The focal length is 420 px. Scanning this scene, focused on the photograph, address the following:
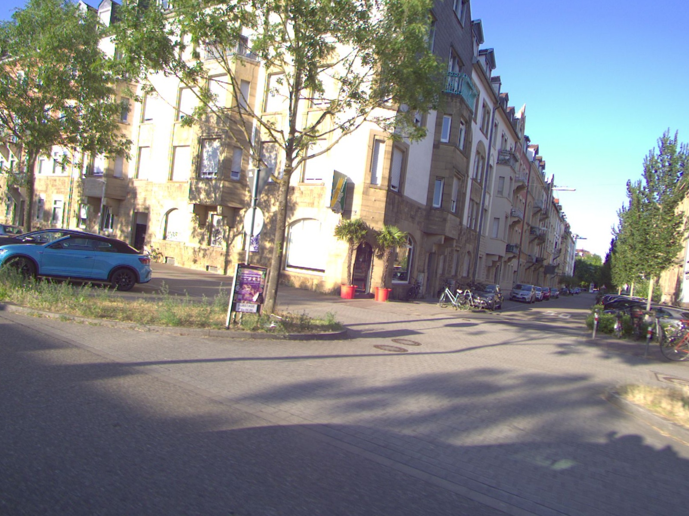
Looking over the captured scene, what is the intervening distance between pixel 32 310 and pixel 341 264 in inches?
518

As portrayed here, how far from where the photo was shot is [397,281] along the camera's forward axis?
2184cm

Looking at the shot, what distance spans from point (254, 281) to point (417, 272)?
1612 centimetres

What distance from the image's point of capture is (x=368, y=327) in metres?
12.2

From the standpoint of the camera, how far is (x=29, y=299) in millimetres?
7833

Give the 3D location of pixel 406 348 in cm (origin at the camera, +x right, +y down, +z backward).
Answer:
(143, 202, -978)

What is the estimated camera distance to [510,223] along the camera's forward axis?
42737 millimetres

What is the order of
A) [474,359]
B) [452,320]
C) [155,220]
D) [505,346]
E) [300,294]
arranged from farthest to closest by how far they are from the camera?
[155,220], [300,294], [452,320], [505,346], [474,359]

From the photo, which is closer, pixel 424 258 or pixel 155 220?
pixel 424 258

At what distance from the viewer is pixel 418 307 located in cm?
1864

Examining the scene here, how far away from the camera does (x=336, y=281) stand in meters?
19.5

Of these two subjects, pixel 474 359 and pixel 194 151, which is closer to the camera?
pixel 474 359

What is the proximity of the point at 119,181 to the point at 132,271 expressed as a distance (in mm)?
17526

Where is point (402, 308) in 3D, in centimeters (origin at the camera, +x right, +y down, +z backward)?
(243, 204, -1780)

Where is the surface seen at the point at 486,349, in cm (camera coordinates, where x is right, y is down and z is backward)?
(365, 226, -1081)

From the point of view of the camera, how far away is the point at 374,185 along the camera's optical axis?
19250 mm

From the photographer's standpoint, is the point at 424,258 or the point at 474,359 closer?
the point at 474,359

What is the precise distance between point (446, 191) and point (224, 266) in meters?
12.9

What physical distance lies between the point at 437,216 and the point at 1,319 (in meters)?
20.2

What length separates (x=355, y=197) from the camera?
758 inches

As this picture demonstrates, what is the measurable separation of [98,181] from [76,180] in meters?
7.25

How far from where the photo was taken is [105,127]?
52.6 ft

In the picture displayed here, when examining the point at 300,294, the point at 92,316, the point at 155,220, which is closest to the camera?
the point at 92,316
